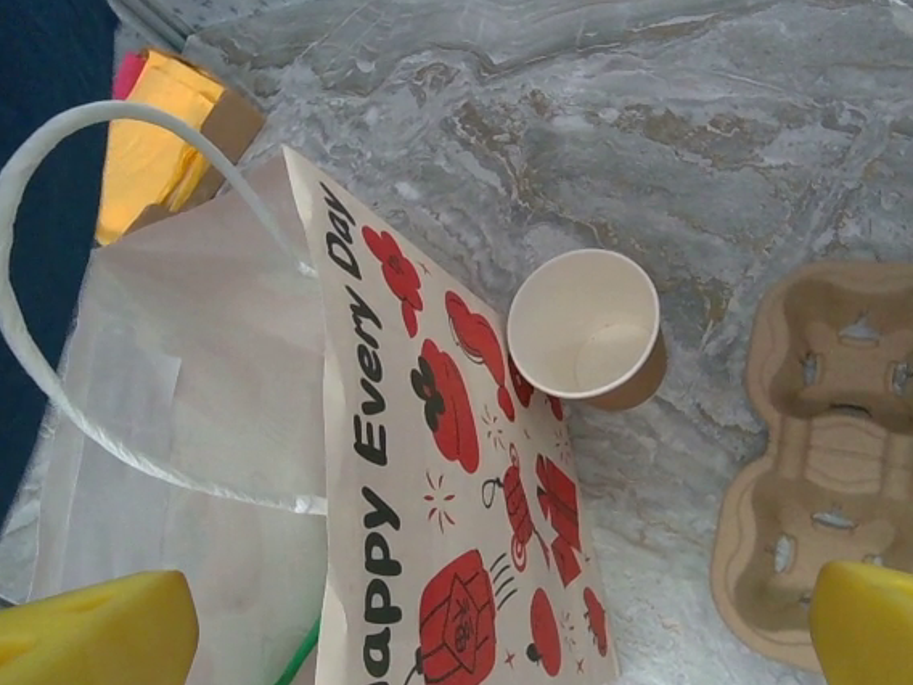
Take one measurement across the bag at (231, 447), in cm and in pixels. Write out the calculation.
Physical size ≈ 27.9 cm
Endpoints: (49, 470), (560, 406)
Apparent size = sqrt((560 - 49)^2 + (470 - 406)^2) = 515 px
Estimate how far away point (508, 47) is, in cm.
56.6
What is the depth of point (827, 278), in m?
0.34
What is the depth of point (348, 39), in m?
0.67
